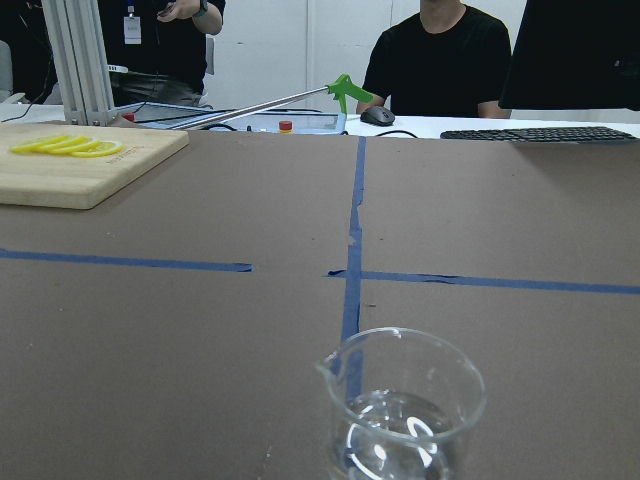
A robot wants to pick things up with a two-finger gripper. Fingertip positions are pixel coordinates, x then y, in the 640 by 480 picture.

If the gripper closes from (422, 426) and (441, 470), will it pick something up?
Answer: Yes

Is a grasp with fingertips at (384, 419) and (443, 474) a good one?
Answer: No

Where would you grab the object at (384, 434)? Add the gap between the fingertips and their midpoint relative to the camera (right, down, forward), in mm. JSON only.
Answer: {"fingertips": [[424, 424], [432, 469]], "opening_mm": 22, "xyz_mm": [45, 88, 195]}

